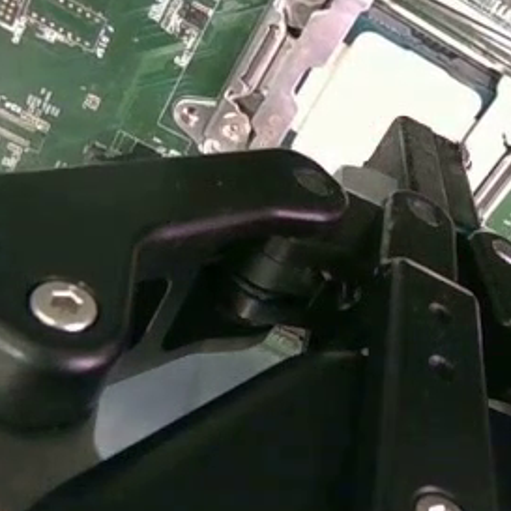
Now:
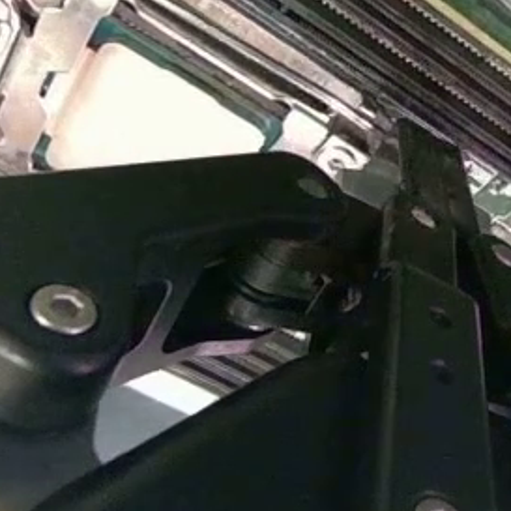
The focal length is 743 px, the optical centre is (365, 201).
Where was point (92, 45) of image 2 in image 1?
[347, 40]
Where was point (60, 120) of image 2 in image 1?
[309, 112]
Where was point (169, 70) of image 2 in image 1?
[411, 50]
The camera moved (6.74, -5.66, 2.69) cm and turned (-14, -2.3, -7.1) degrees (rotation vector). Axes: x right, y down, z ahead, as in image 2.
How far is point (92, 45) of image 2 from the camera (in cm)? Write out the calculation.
Same point in image 1: (347, 40)
Lens distortion: small
With the camera's turn undone = (347, 40) rotated by (14, 2.3, 7.1) degrees = (410, -164)
Disparity in x = 410 - 92 = 318 px
Pixels from centre = 410 - 365 = 45 px
Depth = (focal length * move right - pixels from centre * move ahead) / disparity = (743 * 6.74 - 45 * 2.69) / 318 = (5007.82 - 121.05) / 318 = 4886.77 / 318 = 15.4 cm
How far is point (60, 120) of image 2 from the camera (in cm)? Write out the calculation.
Same point in image 1: (309, 112)
Lens distortion: small
With the camera's turn undone = (309, 112) rotated by (14, 2.3, 7.1) degrees = (360, -86)
Disparity in x = 360 - 60 = 300 px
Pixels from centre = 360 - 365 = -5 px
Depth = (focal length * move right - pixels from centre * move ahead) / disparity = (743 * 6.74 - (-5) * 2.69) / 300 = (5007.82 - (-13.45)) / 300 = 5021.27 / 300 = 16.7 cm
